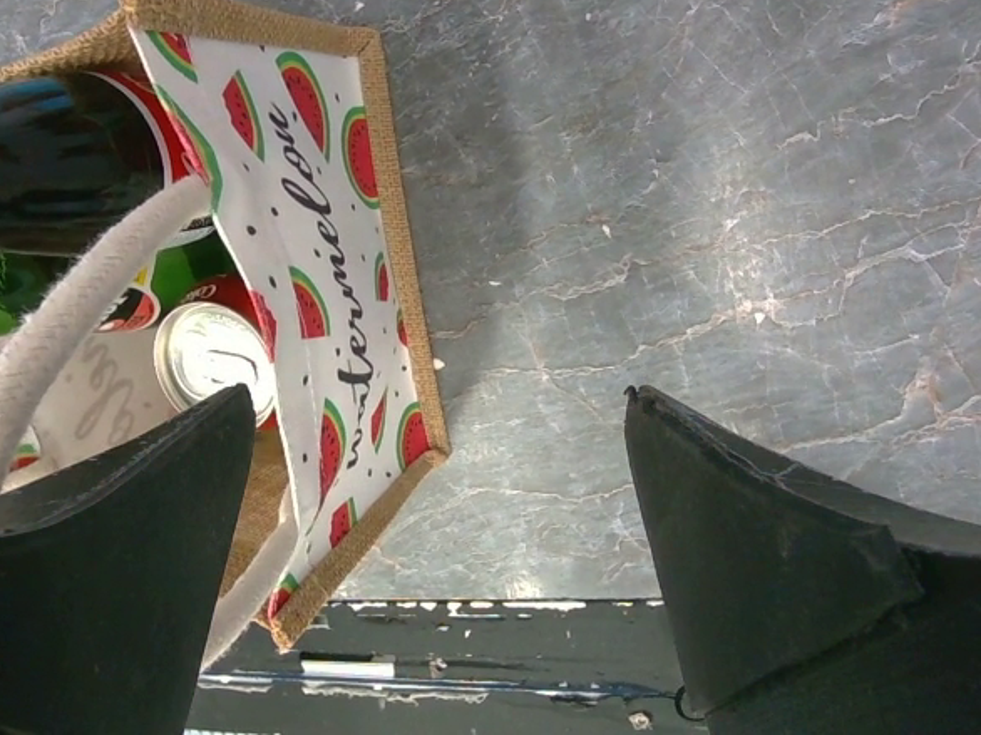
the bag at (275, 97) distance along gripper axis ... 5 inches
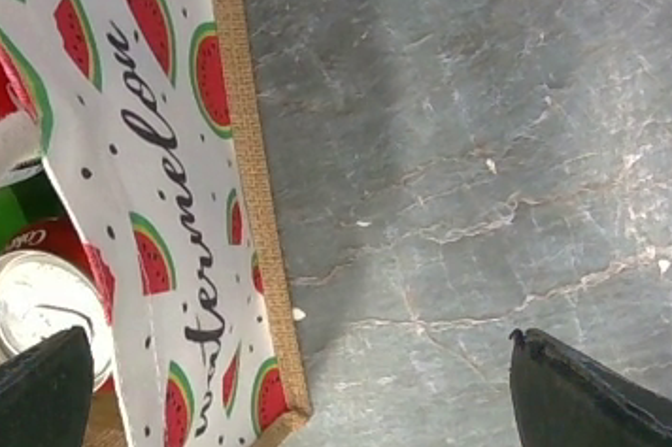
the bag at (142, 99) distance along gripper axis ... 4 inches
